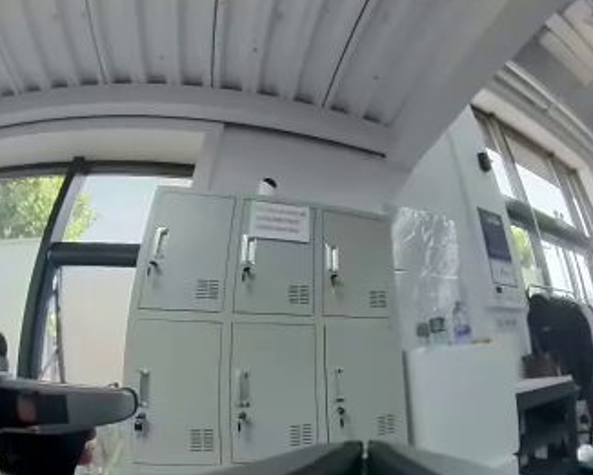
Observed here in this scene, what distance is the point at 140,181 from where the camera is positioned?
1.80 meters

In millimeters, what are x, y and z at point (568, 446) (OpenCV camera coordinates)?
(1548, 1150, 777)

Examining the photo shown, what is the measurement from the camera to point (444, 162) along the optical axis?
2.10 metres

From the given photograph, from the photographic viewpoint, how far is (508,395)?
76.8 cm

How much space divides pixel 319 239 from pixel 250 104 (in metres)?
1.18

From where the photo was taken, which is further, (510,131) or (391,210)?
(510,131)

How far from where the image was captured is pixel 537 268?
2.21 metres

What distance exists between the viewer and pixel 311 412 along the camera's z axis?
0.72 meters

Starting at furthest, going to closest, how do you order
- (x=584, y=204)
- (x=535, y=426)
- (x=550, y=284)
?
(x=584, y=204)
(x=550, y=284)
(x=535, y=426)

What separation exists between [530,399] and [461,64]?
69.18 inches

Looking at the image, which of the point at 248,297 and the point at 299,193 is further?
the point at 299,193

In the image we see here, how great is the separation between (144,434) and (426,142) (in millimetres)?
2055

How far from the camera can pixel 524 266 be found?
2181mm

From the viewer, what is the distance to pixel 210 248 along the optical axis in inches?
36.56

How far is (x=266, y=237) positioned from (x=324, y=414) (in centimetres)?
61.8

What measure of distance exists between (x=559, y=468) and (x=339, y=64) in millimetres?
2819

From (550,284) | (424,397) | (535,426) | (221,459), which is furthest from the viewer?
(550,284)

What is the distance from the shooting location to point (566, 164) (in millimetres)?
3616

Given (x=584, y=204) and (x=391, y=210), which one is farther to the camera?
(x=584, y=204)

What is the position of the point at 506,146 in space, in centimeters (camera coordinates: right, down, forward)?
(270.9, -139.9, 307.7)

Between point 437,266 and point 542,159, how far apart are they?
435.2cm

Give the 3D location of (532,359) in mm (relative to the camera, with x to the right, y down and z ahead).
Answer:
(1611, 777, 1315)

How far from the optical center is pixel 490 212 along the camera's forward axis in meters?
1.95
